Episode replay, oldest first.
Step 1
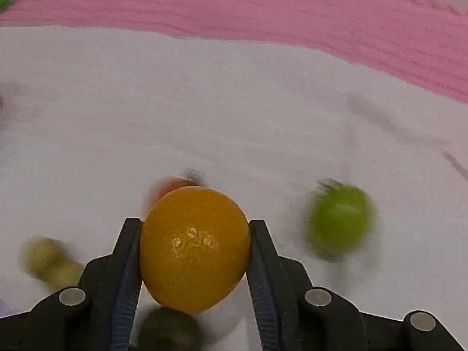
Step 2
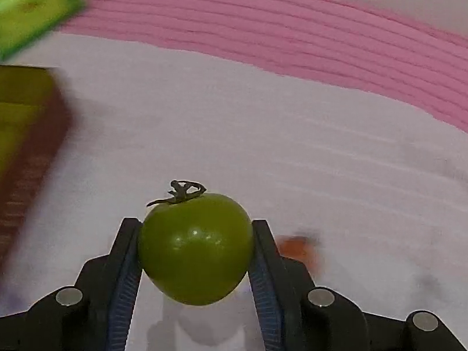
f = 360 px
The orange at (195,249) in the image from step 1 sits 4.0 inches from the camera.
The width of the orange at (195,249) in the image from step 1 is 1.4 inches.
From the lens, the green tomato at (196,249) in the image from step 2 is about 3.8 inches away.
